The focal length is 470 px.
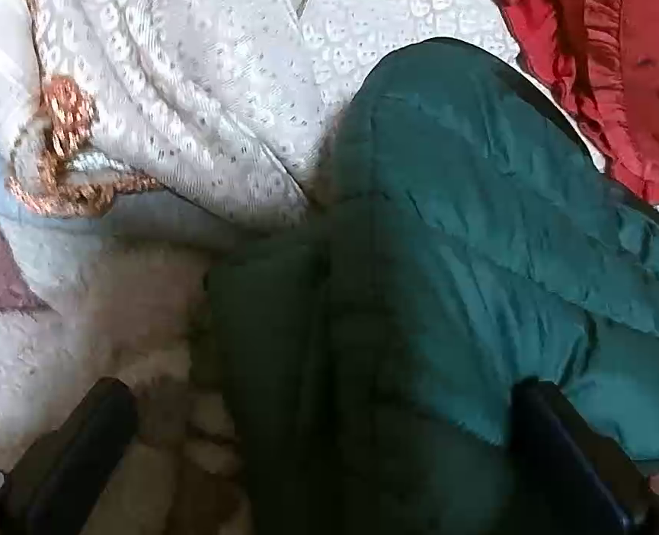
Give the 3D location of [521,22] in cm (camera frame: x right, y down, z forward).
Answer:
(11.2, -14.3, 23.2)

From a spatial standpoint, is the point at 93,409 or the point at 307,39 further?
the point at 307,39

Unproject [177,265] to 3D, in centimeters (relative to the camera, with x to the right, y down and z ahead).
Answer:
(-4.9, -0.1, 14.7)

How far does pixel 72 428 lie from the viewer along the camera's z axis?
0.273 ft

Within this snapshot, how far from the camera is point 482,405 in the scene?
0.309 ft

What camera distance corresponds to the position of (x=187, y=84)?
135 mm

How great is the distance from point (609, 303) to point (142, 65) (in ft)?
0.529

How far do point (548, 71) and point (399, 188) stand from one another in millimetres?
203

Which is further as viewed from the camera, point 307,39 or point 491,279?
point 307,39

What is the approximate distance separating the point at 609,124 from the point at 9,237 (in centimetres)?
32.7

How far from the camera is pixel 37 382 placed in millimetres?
111

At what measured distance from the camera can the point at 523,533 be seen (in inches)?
3.16

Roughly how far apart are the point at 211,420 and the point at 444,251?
0.081 m

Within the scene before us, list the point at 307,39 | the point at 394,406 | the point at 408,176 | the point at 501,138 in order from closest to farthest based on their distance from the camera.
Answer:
the point at 394,406
the point at 408,176
the point at 501,138
the point at 307,39

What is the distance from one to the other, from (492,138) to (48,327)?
0.149 meters

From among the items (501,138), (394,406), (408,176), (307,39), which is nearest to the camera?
(394,406)

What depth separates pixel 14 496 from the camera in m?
0.061

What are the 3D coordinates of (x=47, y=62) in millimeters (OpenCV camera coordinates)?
(-85, -62, 114)

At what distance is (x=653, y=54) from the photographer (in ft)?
0.668

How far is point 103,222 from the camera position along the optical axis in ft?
0.448

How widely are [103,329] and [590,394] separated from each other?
13.7 cm

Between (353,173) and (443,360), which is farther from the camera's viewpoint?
(353,173)

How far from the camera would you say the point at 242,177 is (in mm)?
150
